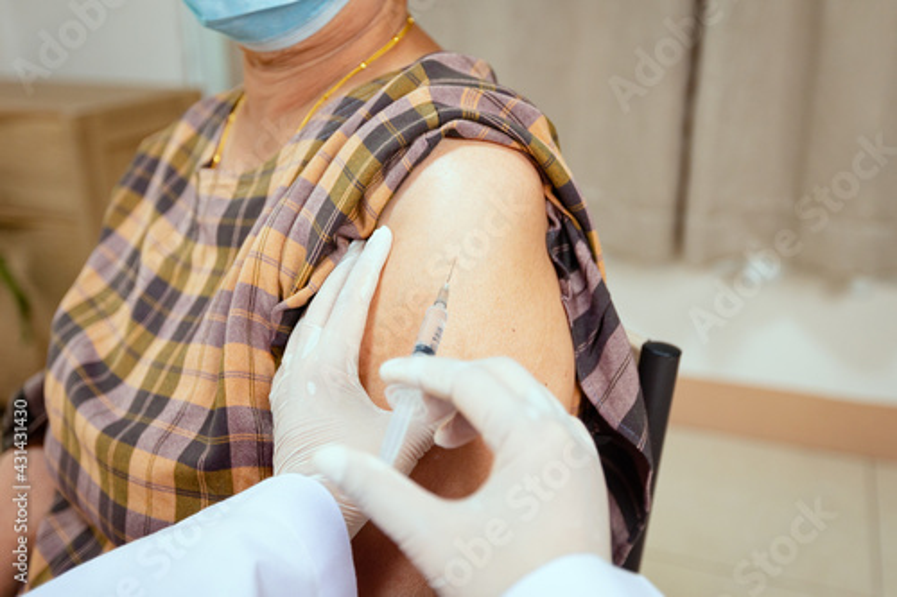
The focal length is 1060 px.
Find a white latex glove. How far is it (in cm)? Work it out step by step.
Position in the image: (332, 379)
Endpoints: (350, 533), (354, 246)
Apparent size = √((354 - 350)² + (533 - 246)²) = 287 px
Physical size ≈ 16.9 cm
Depth = focal length × physical size / apparent size = 1060 × 16.9 / 287 = 62.4 cm
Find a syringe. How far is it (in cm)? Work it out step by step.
Position in the image: (409, 393)
Endpoints: (384, 461), (452, 264)
Apparent size = √((452 - 384)² + (461 - 264)²) = 208 px
Physical size ≈ 11.0 cm
Depth = focal length × physical size / apparent size = 1060 × 11.0 / 208 = 56.1 cm
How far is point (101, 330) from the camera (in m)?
0.85
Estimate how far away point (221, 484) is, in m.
0.69
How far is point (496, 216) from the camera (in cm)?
63.0
